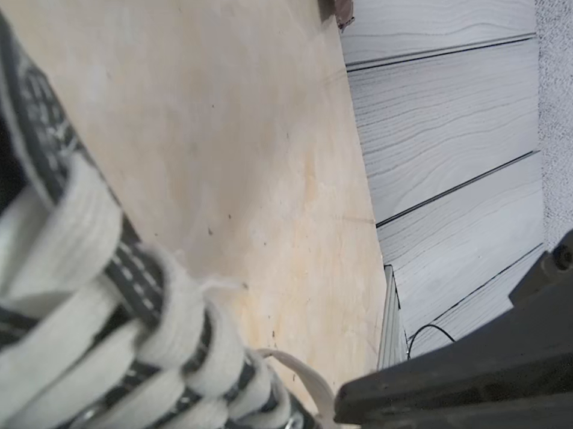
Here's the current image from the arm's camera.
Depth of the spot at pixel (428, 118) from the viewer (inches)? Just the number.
23.0

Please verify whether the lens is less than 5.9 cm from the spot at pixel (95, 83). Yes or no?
no

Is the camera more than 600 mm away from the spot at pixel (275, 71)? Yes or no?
no

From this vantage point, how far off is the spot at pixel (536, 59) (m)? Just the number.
0.536

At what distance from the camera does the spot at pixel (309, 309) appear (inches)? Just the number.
10.9

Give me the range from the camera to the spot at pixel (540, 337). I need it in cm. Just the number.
10.9

